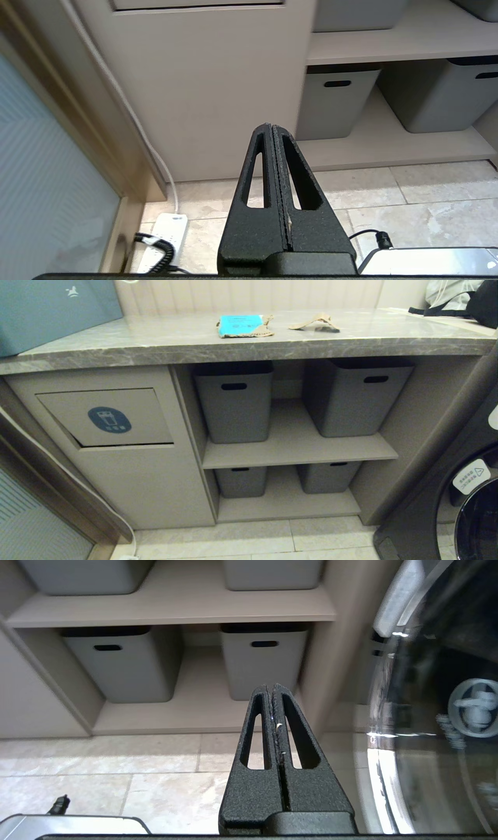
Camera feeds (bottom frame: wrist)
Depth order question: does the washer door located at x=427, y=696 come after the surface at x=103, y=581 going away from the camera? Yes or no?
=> no
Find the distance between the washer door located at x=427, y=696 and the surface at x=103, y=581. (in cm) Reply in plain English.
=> distance from the washer door located at x=427, y=696 to the surface at x=103, y=581 is roughly 67.5 centimeters
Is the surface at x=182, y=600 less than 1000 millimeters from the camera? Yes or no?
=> yes
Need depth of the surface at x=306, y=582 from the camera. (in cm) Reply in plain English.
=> Relative to the camera, the surface at x=306, y=582 sits at a depth of 60.5 centimeters.
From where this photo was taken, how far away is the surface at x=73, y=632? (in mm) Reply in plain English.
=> Along the camera's viewing axis, the surface at x=73, y=632 is 687 millimeters out.
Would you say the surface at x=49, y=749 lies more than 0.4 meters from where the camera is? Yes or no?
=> yes
